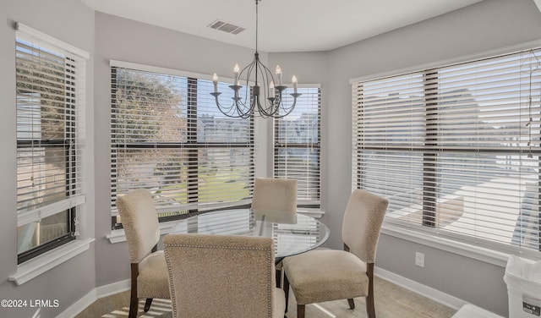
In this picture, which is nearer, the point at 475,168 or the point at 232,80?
the point at 475,168

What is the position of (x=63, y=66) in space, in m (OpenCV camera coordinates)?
(-1.64, -0.73, 2.37)

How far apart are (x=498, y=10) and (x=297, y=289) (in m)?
2.57

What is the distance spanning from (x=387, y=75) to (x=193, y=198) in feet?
7.90

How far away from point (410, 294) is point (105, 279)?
2833 mm

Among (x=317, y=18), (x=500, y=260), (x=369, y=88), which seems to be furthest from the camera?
(x=369, y=88)

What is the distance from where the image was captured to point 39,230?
222 cm

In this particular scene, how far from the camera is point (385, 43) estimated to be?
3.07 m

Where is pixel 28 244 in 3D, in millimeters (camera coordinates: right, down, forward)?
(-1723, 610, 2123)

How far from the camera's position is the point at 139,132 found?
2904 millimetres

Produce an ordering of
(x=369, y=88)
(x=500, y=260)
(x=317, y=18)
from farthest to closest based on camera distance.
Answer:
1. (x=369, y=88)
2. (x=317, y=18)
3. (x=500, y=260)

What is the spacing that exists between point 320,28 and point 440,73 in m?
1.19

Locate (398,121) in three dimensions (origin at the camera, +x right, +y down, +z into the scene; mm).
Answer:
(1295, -380, 3018)

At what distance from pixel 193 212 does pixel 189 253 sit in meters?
2.05

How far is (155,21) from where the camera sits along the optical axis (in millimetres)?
2842

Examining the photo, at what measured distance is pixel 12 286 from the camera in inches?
73.7

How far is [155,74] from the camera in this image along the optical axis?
2.97 m

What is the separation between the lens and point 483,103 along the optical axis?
241cm

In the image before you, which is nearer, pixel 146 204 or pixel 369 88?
pixel 146 204

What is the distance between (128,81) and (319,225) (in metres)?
2.19

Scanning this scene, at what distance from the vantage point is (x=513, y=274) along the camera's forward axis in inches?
79.1

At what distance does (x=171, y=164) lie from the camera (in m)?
3.08
